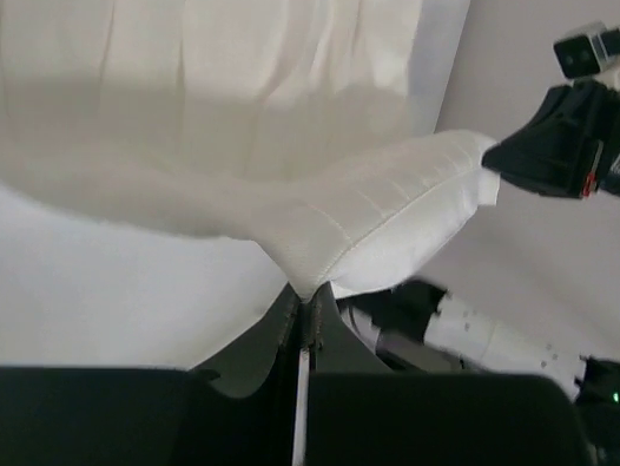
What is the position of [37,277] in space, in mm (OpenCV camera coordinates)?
(-155, 25, 265)

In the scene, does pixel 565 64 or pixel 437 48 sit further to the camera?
pixel 437 48

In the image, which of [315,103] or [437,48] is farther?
[437,48]

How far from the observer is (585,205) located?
741 mm

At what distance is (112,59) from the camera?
24.2 centimetres

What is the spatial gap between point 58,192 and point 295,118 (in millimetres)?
198

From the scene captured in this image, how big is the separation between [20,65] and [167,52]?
0.081 metres

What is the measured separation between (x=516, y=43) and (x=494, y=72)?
54mm

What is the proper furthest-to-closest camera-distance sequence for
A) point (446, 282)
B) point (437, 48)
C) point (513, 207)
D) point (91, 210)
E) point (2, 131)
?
point (446, 282) > point (513, 207) > point (437, 48) > point (91, 210) > point (2, 131)

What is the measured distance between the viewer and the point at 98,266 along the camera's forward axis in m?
0.296

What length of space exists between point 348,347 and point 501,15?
0.769 meters

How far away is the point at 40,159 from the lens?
228 millimetres

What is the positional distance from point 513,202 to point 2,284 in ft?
2.531

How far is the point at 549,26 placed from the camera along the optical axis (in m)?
0.671

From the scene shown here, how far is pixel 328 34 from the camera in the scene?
393 millimetres

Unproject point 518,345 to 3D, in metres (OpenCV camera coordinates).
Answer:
(0.266, 0.143, 0.573)

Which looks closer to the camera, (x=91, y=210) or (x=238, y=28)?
(x=91, y=210)

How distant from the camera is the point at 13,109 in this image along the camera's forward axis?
214 millimetres

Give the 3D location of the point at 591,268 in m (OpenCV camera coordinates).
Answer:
(0.490, 0.061, 0.775)

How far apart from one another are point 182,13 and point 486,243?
74.4 centimetres

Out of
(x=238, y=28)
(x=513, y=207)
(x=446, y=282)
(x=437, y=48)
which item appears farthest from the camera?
(x=446, y=282)

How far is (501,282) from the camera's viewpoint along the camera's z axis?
88.0 centimetres

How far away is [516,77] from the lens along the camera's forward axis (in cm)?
72.3
